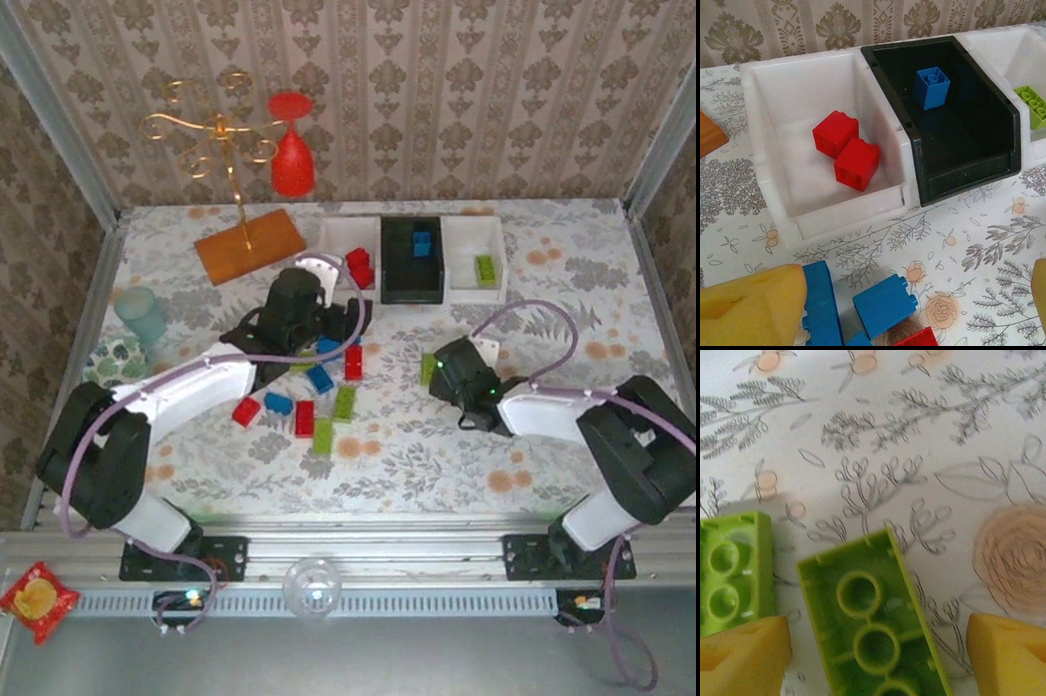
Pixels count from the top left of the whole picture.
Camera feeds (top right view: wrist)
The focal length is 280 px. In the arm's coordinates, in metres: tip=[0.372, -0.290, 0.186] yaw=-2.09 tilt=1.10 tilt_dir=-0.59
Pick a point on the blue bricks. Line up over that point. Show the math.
Blue bricks: at (885, 303)
Going straight down, the gripper lands at: (890, 333)
Error right in the picture ≈ -0.005 m
Error up in the picture ≈ 0.020 m
Picture right, in the arm's axes = (cos(yaw), sin(yaw)) = (cos(-2.09), sin(-2.09)) = (-0.496, -0.868)
Picture up, in the arm's axes = (-sin(yaw), cos(yaw)) = (0.868, -0.496)
Move = error right × picture right + error up × picture up = -0.005 × (-0.496, -0.868) + 0.020 × (0.868, -0.496) = (0.020, -0.006) m
New position = tip + move = (0.372, -0.290) + (0.020, -0.006) = (0.392, -0.296) m
Distance to move = √(0.020² + (-0.006)²) = 0.021 m
Lined up before moving (within 0.02 m)? 0.021 ≥ 0.02, so no
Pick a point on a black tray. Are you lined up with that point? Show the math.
Black tray: at (968, 173)
Going straight down, the gripper lands at: (890, 333)
Error right in the picture ≈ 0.070 m
Error up in the picture ≈ 0.138 m
Picture right, in the arm's axes = (cos(yaw), sin(yaw)) = (cos(-2.09), sin(-2.09)) = (-0.496, -0.868)
Picture up, in the arm's axes = (-sin(yaw), cos(yaw)) = (0.868, -0.496)
Move = error right × picture right + error up × picture up = 0.070 × (-0.496, -0.868) + 0.138 × (0.868, -0.496) = (0.085, -0.129) m
New position = tip + move = (0.372, -0.290) + (0.085, -0.129) = (0.457, -0.419) m
Distance to move = √(0.085² + (-0.129)²) = 0.154 m
Lined up (within 0.02 m)? 0.154 ≥ 0.02, so no
